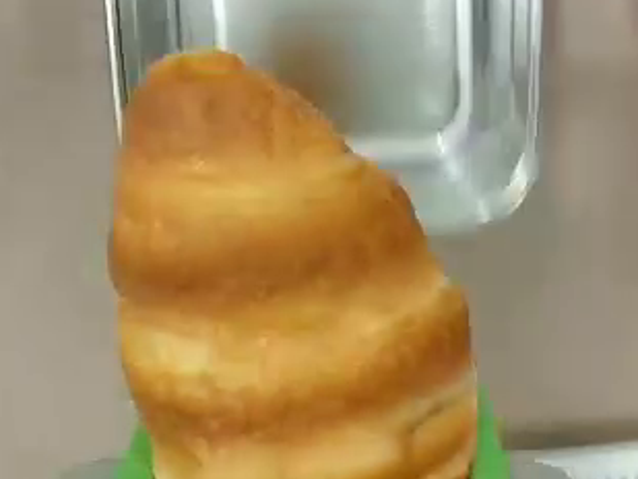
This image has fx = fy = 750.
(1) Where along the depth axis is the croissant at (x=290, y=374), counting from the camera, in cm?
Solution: The camera is 9.9 centimetres from the croissant at (x=290, y=374).
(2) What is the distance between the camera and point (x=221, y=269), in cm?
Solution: 9.9 centimetres from the camera.
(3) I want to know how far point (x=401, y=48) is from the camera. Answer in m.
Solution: Close to 0.263 metres.
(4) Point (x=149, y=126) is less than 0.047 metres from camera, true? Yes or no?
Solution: no
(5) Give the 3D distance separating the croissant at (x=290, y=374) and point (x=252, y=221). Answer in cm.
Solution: I'd say 2.1 centimetres.
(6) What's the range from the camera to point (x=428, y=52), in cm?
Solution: Estimated at 26.3 centimetres.
